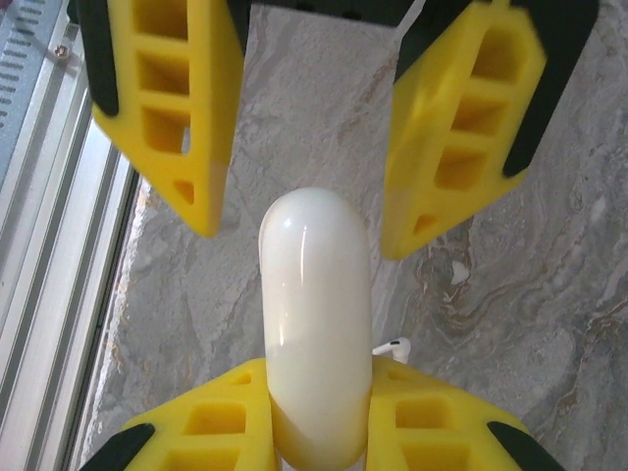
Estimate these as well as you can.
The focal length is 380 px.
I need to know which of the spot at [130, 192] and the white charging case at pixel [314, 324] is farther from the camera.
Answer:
the spot at [130, 192]
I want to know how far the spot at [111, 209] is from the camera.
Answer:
approx. 31.3 centimetres
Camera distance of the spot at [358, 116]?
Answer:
approx. 36.8 centimetres
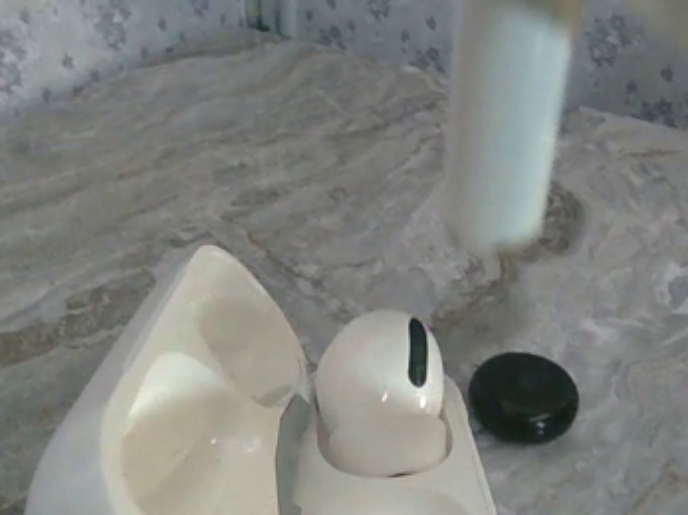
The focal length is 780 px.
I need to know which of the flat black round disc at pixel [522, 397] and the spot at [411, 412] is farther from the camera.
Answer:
the flat black round disc at pixel [522, 397]
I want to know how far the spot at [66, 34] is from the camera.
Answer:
approx. 65.2 centimetres
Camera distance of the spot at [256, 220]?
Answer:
approx. 48.7 centimetres
